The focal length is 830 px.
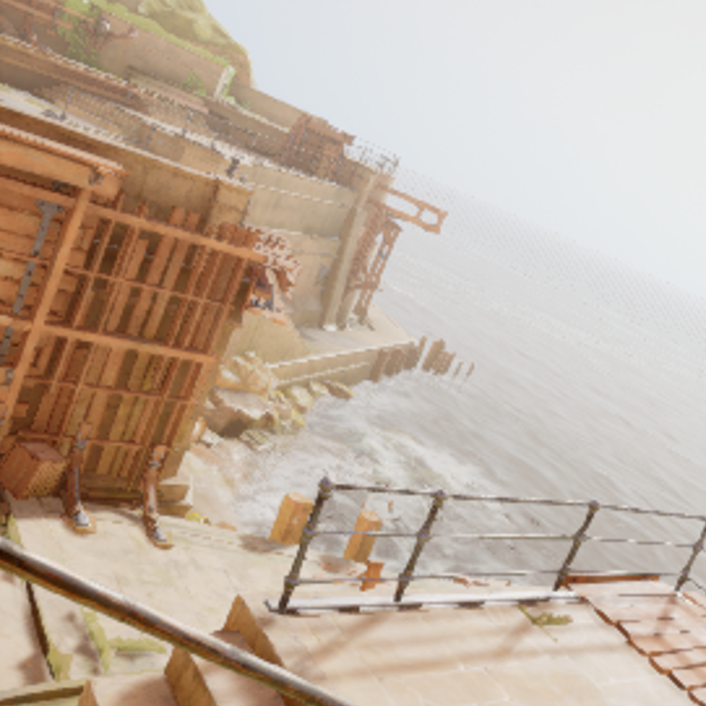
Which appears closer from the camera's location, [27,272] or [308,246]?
[27,272]

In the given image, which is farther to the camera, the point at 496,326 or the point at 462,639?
the point at 496,326

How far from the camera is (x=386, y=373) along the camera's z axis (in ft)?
128

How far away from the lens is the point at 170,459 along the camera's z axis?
1530cm

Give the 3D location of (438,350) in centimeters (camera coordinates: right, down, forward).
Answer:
(467, -14, 4210)

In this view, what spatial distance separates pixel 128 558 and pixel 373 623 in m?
7.64

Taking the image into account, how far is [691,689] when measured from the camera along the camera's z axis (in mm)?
6909

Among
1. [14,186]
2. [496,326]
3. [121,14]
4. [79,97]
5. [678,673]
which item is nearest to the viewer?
[678,673]

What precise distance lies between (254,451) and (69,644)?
14569 mm

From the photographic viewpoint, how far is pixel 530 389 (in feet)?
176

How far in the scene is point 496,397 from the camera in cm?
4787

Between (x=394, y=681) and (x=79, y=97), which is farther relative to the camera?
(x=79, y=97)

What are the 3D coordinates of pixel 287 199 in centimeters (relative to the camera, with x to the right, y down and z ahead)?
(-200, -553, 3090)

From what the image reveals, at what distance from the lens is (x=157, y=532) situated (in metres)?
14.0

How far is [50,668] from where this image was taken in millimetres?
10207

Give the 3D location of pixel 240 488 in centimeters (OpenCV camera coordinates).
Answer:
(-263, 351, 2288)

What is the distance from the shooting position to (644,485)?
41.3 m

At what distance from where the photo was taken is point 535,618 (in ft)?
23.5

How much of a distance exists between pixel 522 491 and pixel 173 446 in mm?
21618

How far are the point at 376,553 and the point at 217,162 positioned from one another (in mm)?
11991

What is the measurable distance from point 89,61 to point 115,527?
21961 millimetres

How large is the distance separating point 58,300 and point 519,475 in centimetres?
2573

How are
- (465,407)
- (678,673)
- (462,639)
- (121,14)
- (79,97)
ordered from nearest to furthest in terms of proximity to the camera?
(462,639)
(678,673)
(79,97)
(121,14)
(465,407)
